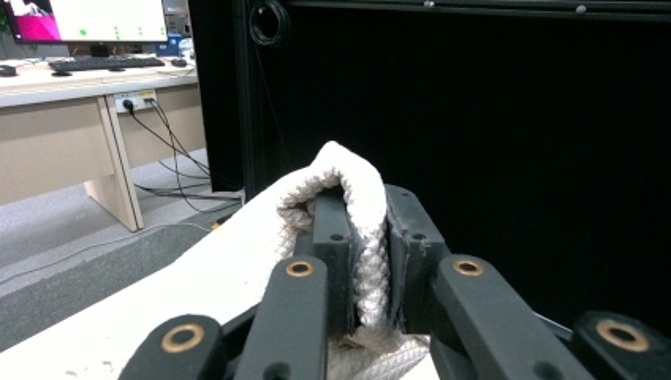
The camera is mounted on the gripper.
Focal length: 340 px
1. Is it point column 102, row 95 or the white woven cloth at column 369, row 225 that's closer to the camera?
the white woven cloth at column 369, row 225
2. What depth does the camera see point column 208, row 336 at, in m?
0.06 m
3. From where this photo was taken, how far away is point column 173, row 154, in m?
1.69 m
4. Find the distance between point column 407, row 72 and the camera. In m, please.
1.09 m
